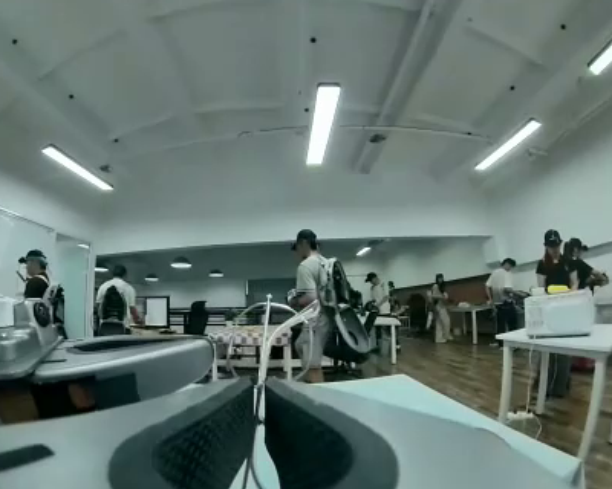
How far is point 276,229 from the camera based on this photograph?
3659 mm

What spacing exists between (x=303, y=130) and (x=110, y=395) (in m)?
2.72

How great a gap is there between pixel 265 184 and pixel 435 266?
14.365 feet

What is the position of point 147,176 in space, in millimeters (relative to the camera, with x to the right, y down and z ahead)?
(-2858, -1344, 3575)

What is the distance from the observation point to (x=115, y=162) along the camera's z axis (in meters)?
2.93

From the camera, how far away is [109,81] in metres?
1.75

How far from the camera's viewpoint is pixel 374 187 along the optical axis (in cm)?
401.2

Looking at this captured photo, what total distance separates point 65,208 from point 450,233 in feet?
21.75

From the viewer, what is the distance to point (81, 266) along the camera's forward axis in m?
2.88

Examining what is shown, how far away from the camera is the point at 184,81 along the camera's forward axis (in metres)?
2.14

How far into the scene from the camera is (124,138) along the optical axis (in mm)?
2626

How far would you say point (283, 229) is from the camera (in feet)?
12.05

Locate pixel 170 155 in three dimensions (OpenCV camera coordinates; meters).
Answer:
(-2.127, -1.517, 3.230)

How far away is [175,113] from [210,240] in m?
1.96

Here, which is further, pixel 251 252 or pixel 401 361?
pixel 251 252

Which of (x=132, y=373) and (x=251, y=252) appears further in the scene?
(x=251, y=252)

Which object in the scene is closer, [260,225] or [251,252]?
[260,225]

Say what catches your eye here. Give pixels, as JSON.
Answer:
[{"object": "glasses", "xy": [248, 465]}, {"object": "backpack", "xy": [331, 281]}]
